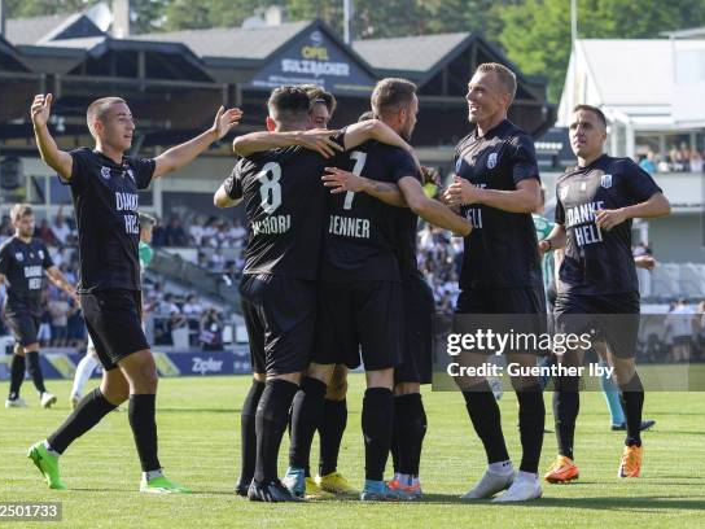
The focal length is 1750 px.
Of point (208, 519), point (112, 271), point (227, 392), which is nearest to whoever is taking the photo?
point (208, 519)

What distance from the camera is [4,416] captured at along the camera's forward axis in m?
18.6

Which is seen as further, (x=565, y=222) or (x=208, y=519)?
(x=565, y=222)

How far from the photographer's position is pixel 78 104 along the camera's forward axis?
1655 inches

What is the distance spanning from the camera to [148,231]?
735 inches

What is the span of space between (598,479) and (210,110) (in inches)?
1189

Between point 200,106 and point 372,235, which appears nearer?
point 372,235

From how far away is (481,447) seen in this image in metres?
14.0

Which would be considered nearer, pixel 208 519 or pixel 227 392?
pixel 208 519

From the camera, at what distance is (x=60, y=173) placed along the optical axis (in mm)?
10367

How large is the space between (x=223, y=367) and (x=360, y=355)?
1000 inches

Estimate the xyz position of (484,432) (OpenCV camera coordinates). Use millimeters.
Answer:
(768, 979, 10184)

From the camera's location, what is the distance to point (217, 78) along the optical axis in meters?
40.1

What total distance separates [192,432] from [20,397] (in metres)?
5.94

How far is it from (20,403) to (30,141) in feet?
83.1

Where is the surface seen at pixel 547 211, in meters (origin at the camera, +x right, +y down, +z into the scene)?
(5.30, -1.43, 47.45)

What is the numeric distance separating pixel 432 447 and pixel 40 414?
650 centimetres

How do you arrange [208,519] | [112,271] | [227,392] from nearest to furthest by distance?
[208,519] → [112,271] → [227,392]

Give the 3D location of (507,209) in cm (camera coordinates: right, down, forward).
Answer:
(88, -31, 988)

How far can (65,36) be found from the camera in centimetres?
4647

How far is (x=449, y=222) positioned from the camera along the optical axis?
9.73 metres

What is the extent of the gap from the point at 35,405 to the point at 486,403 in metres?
11.9

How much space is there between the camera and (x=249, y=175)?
9979 mm
